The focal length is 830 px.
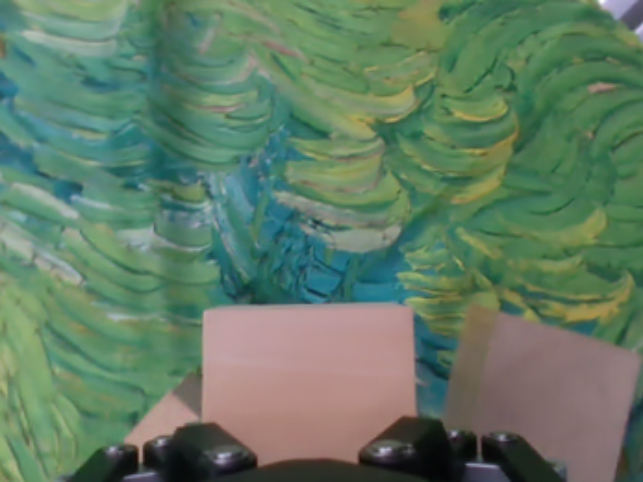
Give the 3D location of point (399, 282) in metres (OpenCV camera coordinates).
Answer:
(0.036, 0.019, 0.384)

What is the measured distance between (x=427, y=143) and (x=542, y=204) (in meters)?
0.060

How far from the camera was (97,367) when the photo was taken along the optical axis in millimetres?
383

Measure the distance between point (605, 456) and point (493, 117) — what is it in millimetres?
154

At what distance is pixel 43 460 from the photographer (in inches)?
15.03

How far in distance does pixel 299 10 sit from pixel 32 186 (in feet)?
0.484

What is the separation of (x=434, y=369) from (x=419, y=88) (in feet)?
0.426

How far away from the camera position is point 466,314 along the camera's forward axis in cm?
38.4

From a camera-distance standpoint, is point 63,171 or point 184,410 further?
point 63,171

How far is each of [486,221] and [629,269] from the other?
0.069 meters

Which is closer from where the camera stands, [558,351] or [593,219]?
[558,351]

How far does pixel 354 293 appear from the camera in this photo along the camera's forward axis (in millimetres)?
385

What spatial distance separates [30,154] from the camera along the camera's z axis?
0.384m

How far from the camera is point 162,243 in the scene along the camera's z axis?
38.1cm

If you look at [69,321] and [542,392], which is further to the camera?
[69,321]

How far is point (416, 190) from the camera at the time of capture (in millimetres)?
385

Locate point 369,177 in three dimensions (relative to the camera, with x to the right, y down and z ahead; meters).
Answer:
(0.022, -0.030, 0.386)

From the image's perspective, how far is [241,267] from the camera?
15.14 inches

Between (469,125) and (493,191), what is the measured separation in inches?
1.29

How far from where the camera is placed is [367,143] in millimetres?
386

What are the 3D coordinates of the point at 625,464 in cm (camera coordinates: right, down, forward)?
(13.7, 10.1, 38.5)
